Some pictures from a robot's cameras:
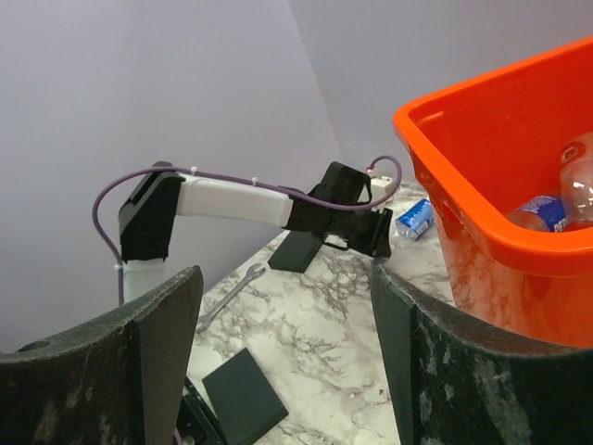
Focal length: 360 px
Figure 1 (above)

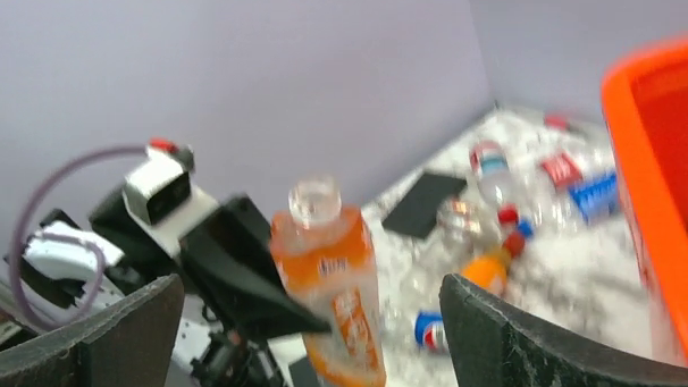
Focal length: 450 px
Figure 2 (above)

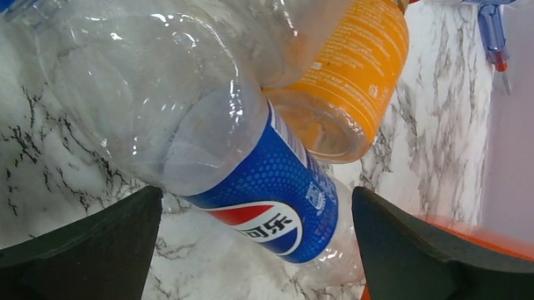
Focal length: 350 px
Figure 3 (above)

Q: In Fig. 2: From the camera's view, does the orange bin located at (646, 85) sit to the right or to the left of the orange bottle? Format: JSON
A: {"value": "right"}
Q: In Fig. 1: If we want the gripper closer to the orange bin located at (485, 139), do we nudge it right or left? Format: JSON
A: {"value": "right"}
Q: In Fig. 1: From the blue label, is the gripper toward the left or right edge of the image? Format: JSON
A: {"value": "left"}
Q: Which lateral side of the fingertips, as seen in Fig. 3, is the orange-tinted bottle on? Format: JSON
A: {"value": "right"}
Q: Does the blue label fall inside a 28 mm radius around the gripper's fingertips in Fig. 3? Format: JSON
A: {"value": true}
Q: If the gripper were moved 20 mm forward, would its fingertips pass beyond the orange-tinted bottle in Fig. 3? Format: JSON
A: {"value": false}
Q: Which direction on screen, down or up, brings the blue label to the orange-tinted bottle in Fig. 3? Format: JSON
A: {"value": "up"}
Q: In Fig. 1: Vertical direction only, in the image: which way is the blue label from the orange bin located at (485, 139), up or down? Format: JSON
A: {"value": "down"}
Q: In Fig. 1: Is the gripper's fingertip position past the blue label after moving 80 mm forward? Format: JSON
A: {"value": false}
